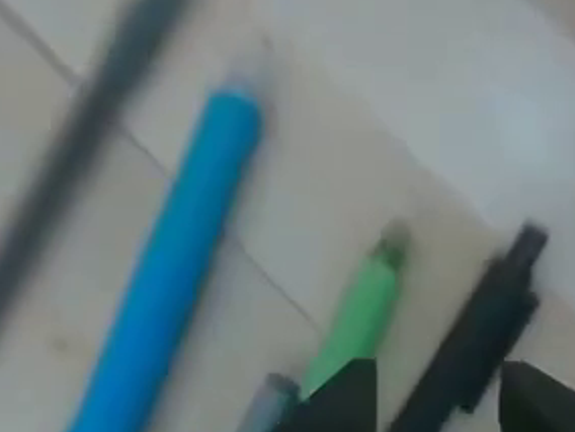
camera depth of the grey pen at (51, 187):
17.6 centimeters
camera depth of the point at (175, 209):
15.5 centimeters
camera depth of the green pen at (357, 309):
14.7 centimeters
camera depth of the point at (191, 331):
16.0 centimeters
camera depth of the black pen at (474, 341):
13.9 centimeters
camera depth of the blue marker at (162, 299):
15.2 centimeters
